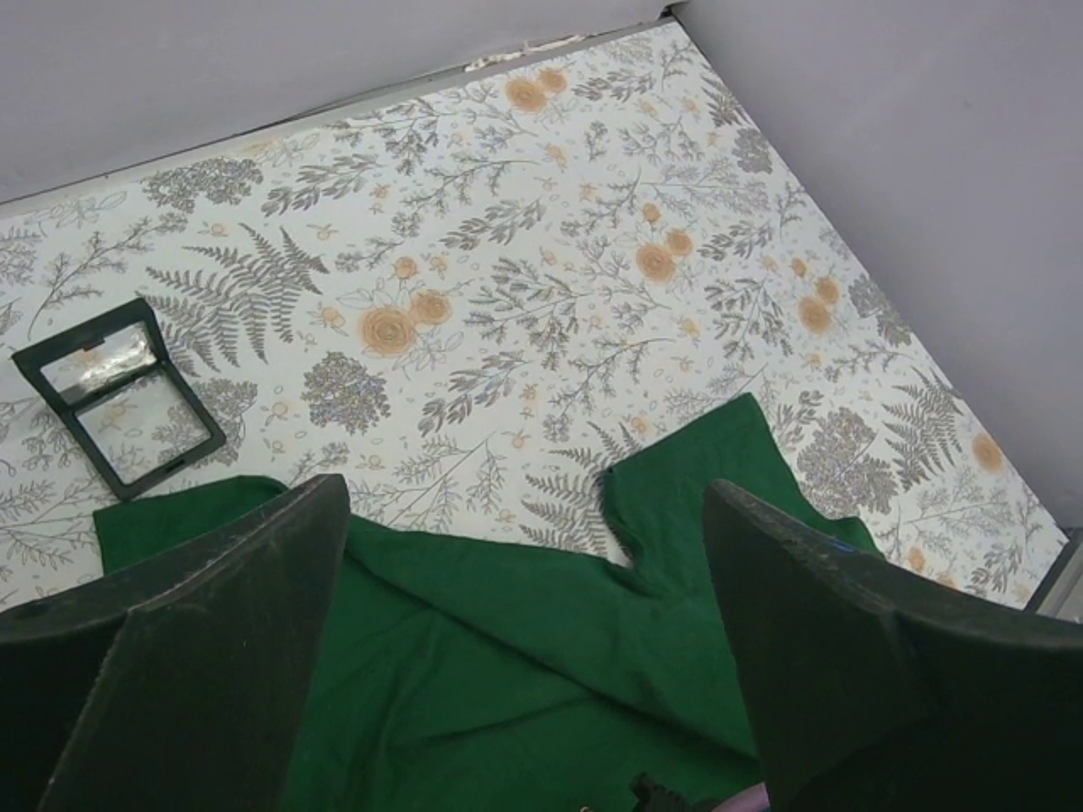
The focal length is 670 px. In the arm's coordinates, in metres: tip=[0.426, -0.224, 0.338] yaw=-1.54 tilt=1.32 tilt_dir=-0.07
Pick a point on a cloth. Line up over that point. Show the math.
Cloth: at (491, 675)
Where the gripper would land: (349, 628)
Offset right in the picture ≈ 0.093 m
Offset up in the picture ≈ -0.026 m
Picture right, in the arm's axes = (cos(yaw), sin(yaw)) = (cos(-1.54), sin(-1.54)) = (0.031, -1.000)
Picture up, in the arm's axes = (-sin(yaw), cos(yaw)) = (1.000, 0.031)
Move = offset right × picture right + offset up × picture up = 0.093 × (0.031, -1.000) + (-0.026) × (1.000, 0.031) = (-0.023, -0.094) m
Goal = tip + move = (0.426, -0.224) + (-0.023, -0.094) = (0.403, -0.318) m
Distance to move = √((-0.023)² + (-0.094)²) = 0.097 m
Lined up before moving (within 0.02 m)? 0.097 ≥ 0.02, so no
